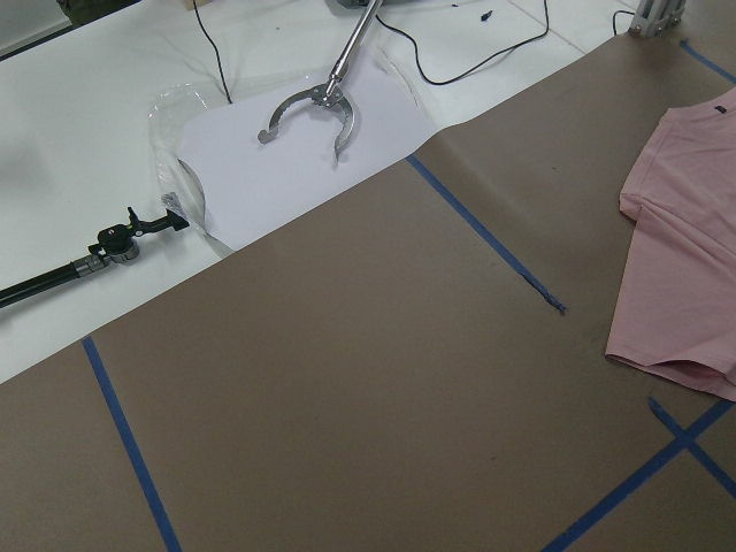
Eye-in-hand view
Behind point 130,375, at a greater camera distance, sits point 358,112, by 288 mm.
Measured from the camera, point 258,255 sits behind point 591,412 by 104 mm.
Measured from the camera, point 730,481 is 437 mm away.
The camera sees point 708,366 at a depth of 472 mm.
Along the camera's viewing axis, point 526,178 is 607 mm out.
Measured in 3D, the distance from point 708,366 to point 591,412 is 112 mm.
